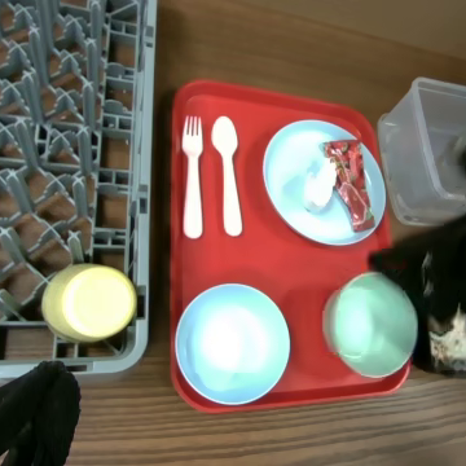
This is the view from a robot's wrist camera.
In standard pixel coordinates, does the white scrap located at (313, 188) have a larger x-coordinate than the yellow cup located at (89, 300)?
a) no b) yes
b
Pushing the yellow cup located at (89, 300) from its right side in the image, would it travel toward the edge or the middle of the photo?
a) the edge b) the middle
a
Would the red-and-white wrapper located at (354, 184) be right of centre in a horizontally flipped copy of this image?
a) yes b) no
b
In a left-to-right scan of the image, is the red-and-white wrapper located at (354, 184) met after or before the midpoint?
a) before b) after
b
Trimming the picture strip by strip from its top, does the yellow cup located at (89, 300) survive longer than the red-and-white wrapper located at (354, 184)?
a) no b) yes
b
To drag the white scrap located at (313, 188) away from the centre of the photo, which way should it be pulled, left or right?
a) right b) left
a
